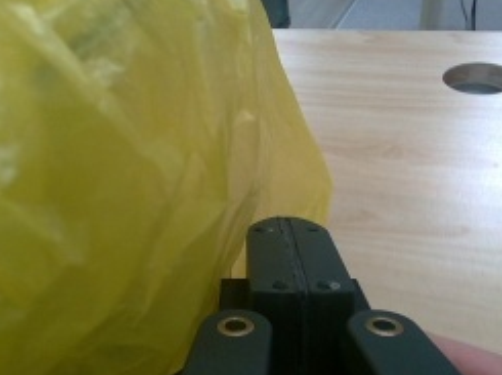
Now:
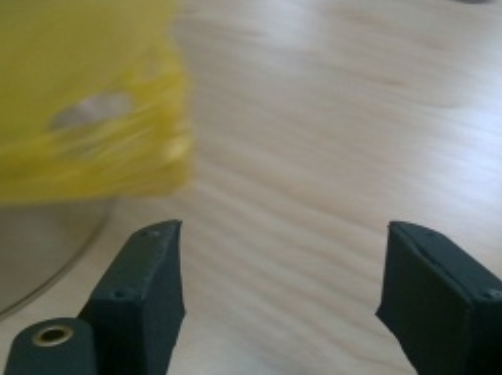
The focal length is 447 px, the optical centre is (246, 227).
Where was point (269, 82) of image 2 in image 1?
hidden
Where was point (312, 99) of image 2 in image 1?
[369, 281]
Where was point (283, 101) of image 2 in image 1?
hidden
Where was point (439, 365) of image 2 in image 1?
on the gripper
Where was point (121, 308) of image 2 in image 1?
on the gripper
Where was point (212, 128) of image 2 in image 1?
hidden
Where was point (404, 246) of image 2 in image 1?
on the gripper
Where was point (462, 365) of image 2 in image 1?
on the gripper
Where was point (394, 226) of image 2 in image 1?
on the gripper
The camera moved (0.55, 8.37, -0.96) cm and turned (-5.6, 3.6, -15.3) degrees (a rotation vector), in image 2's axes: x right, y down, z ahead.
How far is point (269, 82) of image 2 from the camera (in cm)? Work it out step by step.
In image 1: hidden, so can't triangulate
Estimated depth ≈ 23.6 cm
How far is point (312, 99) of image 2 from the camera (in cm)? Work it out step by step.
In image 1: (369, 281)
Lens distortion: small
Corrected for the turn = (369, 281) rotated by (5.6, -3.6, 15.3) degrees = (326, 263)
Disparity in y = 263 − 99 = 164 px
Pixels from centre = 263 − 227 = 36 px
Depth = (focal length × move down − pixels from centre × move ahead) ÷ disparity = (447 × 8.37 − 36 × (-0.96)) ÷ 164 = (3741.39 − (-34.56)) ÷ 164 = 3775.95 ÷ 164 = 23.0 cm
